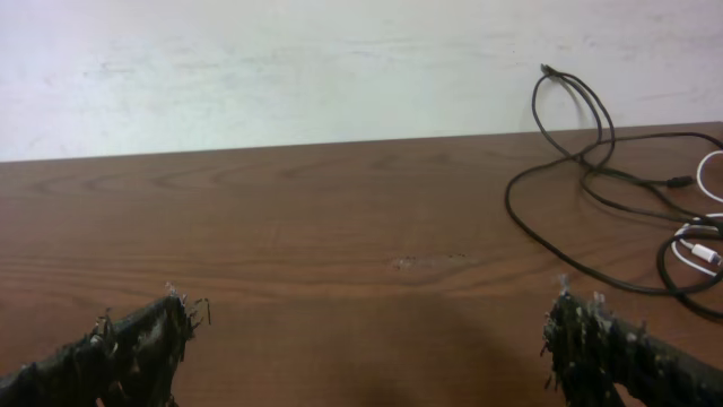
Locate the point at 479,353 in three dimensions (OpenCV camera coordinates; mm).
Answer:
(90, 112, 270)

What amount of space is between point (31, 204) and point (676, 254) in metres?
0.786

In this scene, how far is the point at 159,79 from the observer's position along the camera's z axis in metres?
0.574

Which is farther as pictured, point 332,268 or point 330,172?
point 330,172

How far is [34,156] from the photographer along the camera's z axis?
0.651 meters

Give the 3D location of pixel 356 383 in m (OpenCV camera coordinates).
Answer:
(-0.001, 0.128, 0.257)

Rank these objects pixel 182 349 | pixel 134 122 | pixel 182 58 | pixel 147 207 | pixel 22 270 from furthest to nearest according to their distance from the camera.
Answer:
pixel 134 122, pixel 182 58, pixel 147 207, pixel 22 270, pixel 182 349

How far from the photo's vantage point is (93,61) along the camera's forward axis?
1.846ft

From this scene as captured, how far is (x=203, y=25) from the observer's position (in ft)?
1.747

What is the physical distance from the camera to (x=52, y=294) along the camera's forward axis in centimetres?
35.6

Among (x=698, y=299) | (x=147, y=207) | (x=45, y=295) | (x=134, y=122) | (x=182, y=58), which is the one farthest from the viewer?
(x=134, y=122)

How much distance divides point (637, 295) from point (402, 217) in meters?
0.227

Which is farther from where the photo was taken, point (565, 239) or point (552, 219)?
point (552, 219)

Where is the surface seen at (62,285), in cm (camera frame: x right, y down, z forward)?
(-29.8, 8.4, 36.6)

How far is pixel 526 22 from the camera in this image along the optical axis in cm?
51.9

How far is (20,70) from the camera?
1.887ft

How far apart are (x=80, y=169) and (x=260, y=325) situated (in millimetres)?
514

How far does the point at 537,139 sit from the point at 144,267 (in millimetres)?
565

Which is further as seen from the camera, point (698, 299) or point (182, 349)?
point (698, 299)

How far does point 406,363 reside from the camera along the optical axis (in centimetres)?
26.7

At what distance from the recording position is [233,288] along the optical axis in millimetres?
346

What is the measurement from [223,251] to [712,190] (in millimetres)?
560

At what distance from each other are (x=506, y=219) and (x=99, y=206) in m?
0.526
